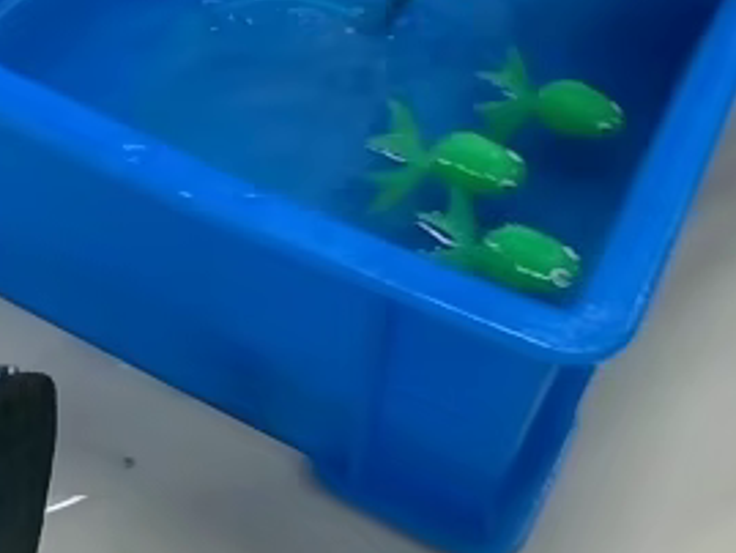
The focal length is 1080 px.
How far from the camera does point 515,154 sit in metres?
0.276

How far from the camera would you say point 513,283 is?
0.247 metres

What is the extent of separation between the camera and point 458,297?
0.540 feet

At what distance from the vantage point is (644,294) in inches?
6.66

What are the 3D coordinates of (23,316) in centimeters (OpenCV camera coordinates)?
(-8.1, 0.9, 25.2)

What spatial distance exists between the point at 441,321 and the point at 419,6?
0.175 m

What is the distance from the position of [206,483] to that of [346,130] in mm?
100

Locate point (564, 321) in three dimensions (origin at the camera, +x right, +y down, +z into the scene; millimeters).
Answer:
(30, 7, 163)

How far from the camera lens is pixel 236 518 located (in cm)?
22.7

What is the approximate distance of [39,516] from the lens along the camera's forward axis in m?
0.095

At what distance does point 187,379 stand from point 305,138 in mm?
78

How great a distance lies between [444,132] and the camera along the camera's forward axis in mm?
281

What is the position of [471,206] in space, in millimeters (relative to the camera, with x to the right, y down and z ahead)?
(25, -17, 264)

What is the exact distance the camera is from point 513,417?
0.597 feet

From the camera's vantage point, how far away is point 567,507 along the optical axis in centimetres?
23.4

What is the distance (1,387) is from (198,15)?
0.792 feet
